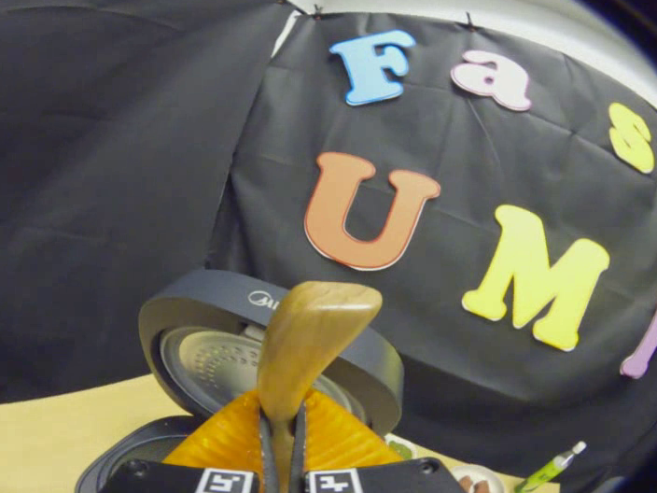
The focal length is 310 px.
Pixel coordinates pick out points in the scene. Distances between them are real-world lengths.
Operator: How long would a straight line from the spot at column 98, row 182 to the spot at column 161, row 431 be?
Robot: About 76.4 cm.
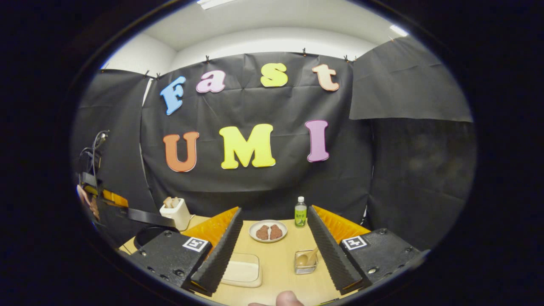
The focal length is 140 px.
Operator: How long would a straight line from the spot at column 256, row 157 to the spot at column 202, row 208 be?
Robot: About 58.6 cm.
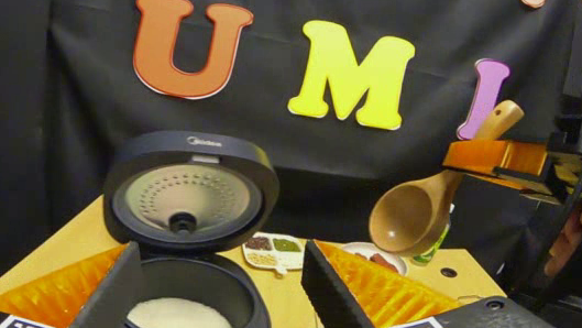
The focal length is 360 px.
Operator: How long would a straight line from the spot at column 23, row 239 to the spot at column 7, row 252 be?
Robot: About 7.8 cm.
